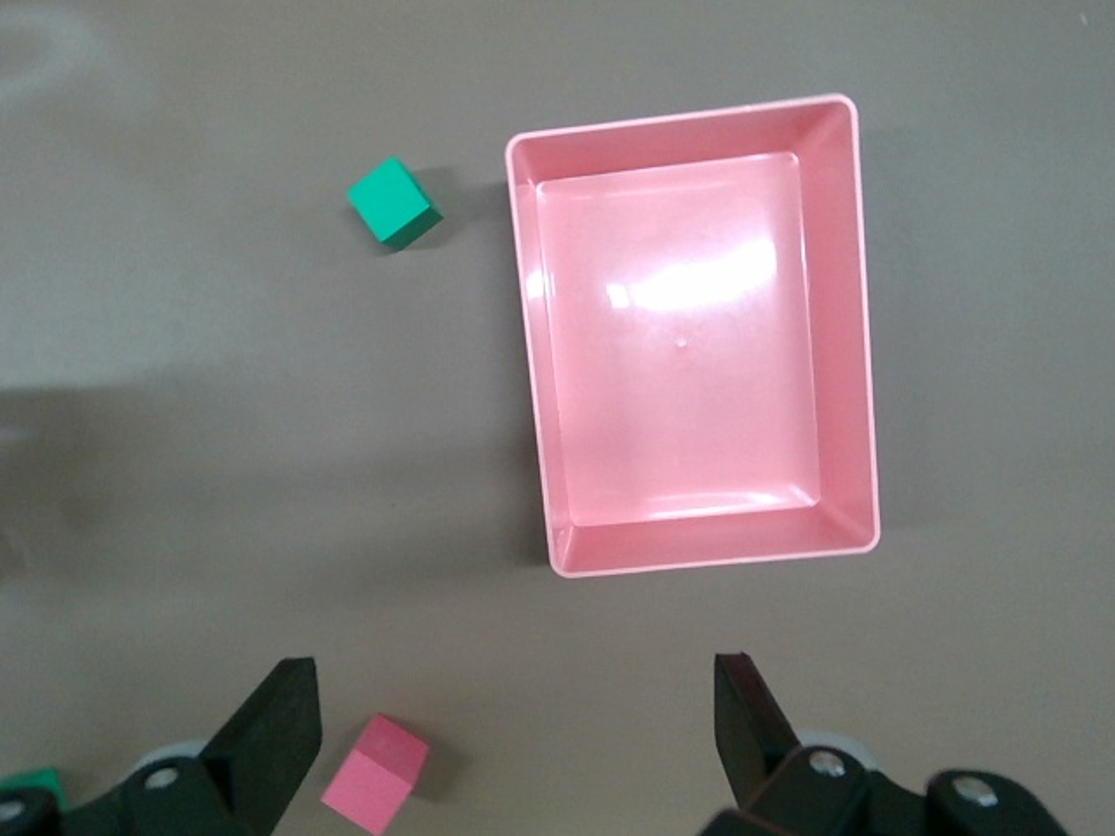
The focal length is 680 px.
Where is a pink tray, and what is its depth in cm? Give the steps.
Location: (697, 540)
Edge pixels: (679, 116), (726, 563)
Size in the image = √((726 − 679)² + (563 − 116)²) = 449 px
True size ≈ 32.0 cm
Depth = focal length × true size ÷ size in the image = 680 × 32.0 ÷ 449 = 48.5 cm
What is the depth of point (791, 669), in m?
0.60
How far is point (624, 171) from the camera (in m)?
0.55
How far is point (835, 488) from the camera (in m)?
0.55
